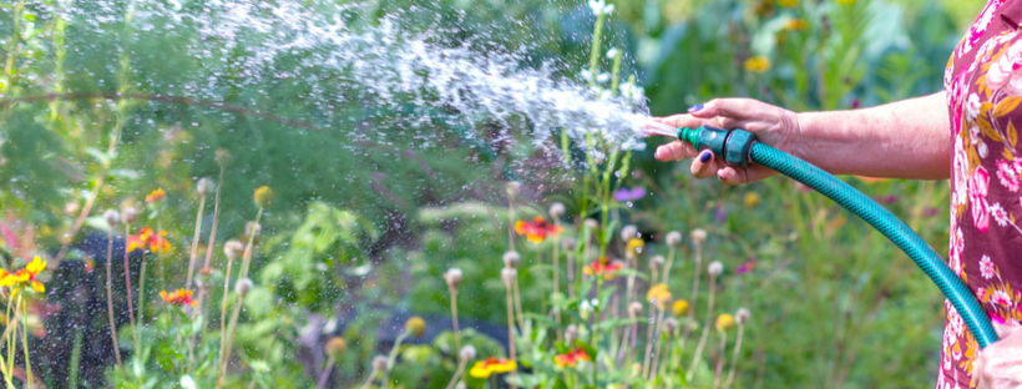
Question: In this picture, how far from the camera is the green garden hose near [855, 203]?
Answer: 108.6 cm

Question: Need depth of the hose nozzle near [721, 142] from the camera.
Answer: 115.5 cm

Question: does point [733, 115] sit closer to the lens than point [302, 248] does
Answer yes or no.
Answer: Yes

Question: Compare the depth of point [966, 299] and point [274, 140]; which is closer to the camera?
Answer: Point [966, 299]

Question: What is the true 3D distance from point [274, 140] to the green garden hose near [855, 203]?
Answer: 92.9 cm

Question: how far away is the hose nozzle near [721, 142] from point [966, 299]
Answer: 31.0 cm

